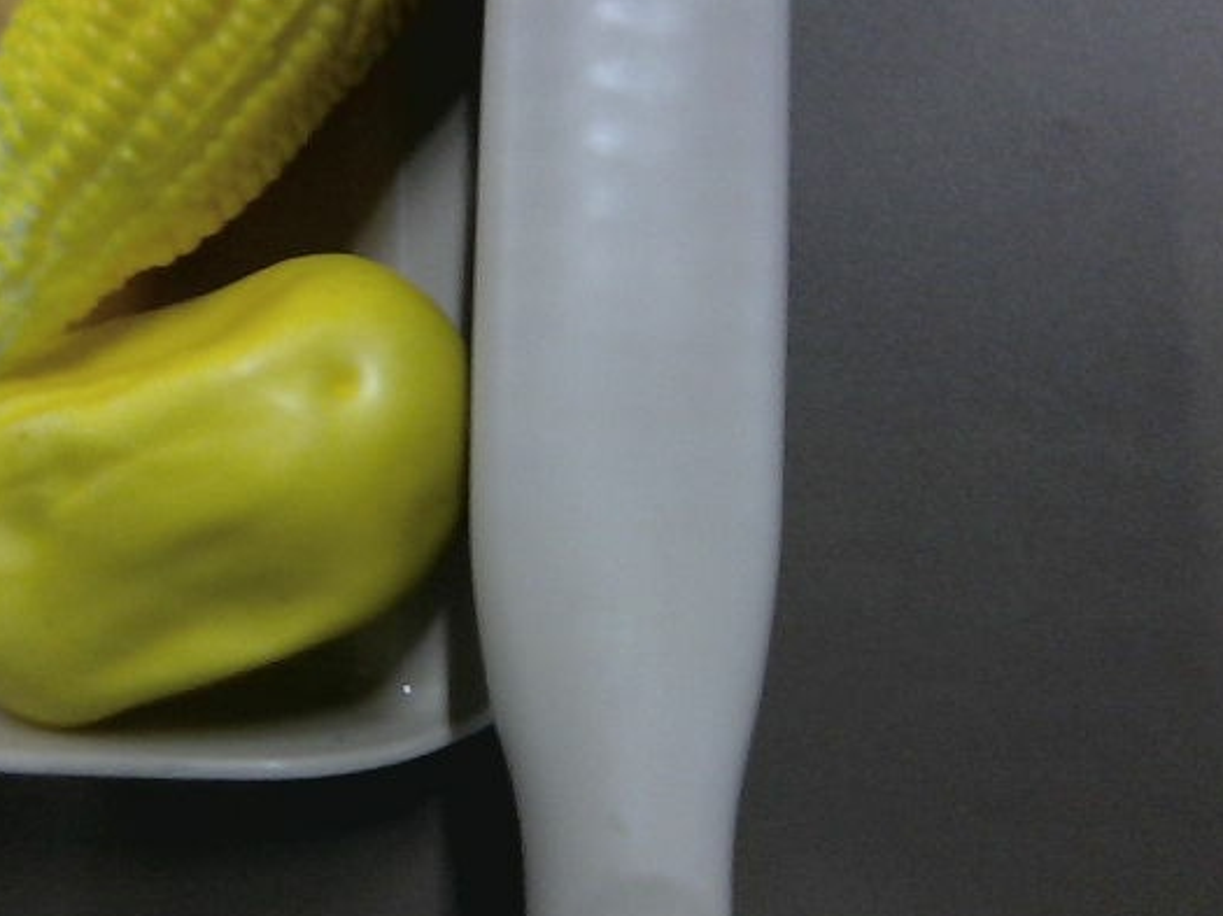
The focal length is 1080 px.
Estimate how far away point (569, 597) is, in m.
0.12
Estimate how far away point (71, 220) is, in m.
0.15
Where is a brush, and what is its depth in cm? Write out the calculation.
Pixel: (625, 453)
Opposite edges: (473, 425), (783, 430)
Apparent size = √((783 − 473)² + (430 − 425)²) = 310 px
Physical size ≈ 3.8 cm
Depth = focal length × physical size / apparent size = 1080 × 3.8 / 310 = 13.2 cm
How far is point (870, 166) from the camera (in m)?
0.19
